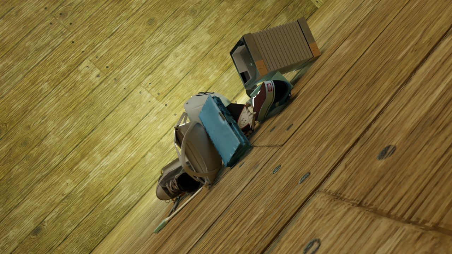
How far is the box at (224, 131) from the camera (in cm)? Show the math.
Opposite edges: (207, 97), (240, 157)
Actual size across the line of sight ≈ 19.6 cm
Size in pixels = √((240 − 207)² + (157 − 97)²) = 68 px
Focal length ≈ 320 px
Distance = focal length × actual size ÷ size in pixels = 320 × 19.6 ÷ 68 = 92.2 cm
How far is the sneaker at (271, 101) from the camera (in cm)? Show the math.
Opposite edges: (253, 111), (289, 83)
Actual size across the line of sight ≈ 14.2 cm
Size in pixels = √((289 − 253)² + (111 − 83)²) = 46 px
Distance = focal length × actual size ÷ size in pixels = 320 × 14.2 ÷ 46 = 98.8 cm
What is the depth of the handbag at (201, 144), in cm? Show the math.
Opposite edges: (178, 120), (213, 182)
Actual size across the line of sight ≈ 20.2 cm
Size in pixels = √((213 − 178)² + (182 − 120)²) = 71 px
Distance = focal length × actual size ÷ size in pixels = 320 × 20.2 ÷ 71 = 91.0 cm
